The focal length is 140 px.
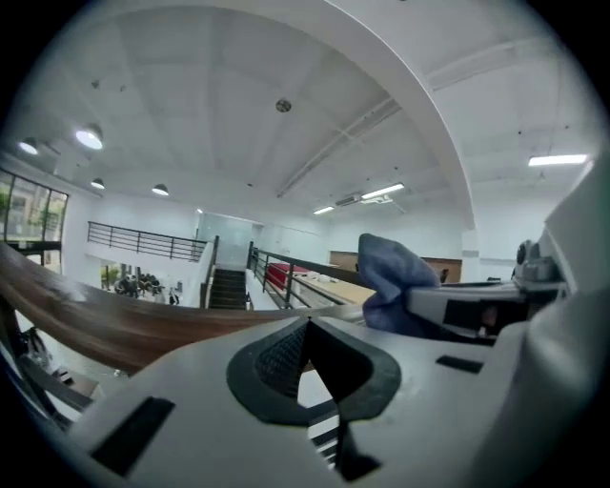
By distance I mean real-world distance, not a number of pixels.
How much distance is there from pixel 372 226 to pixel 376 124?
3792mm

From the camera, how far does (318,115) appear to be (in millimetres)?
2118

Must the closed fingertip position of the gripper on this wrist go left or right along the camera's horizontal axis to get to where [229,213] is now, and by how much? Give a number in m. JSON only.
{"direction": "left", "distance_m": 3.213}

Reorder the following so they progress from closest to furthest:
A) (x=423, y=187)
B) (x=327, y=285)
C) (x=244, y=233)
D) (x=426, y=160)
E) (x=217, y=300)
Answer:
(x=327, y=285)
(x=426, y=160)
(x=423, y=187)
(x=217, y=300)
(x=244, y=233)

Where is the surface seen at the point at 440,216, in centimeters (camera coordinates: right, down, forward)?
(362.7, -80.4, 304.6)

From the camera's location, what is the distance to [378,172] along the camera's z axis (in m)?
3.225

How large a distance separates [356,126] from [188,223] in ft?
21.523

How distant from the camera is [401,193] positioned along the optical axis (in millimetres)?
3666

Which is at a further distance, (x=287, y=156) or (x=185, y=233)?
(x=185, y=233)

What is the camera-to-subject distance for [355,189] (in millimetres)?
4400

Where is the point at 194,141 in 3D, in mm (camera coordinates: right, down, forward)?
(-3089, -2889, 2831)

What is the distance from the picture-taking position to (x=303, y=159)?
3.613 metres

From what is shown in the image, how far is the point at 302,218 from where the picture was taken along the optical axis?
677.2 centimetres

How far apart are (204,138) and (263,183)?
2.784 m

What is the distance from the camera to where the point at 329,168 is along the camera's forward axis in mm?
3599

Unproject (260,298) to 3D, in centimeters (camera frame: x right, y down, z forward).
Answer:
(-99.6, 112.5, 289.9)

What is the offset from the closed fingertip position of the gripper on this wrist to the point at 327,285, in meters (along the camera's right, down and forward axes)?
(0.237, 0.426, 1.604)

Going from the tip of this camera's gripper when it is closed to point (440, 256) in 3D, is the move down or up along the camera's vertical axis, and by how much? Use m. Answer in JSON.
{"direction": "down", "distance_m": 0.226}

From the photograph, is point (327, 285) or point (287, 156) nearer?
point (327, 285)

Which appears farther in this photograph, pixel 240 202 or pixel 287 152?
pixel 240 202

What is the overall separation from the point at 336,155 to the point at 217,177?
4.660 metres

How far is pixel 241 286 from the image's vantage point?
16.188 feet

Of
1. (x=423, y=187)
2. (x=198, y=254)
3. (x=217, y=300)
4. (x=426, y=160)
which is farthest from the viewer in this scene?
(x=198, y=254)

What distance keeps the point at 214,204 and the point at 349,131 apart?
5354mm

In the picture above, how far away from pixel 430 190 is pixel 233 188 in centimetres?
676.9

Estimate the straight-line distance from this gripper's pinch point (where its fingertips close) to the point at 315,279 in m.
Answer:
1.890

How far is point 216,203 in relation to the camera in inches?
201.47
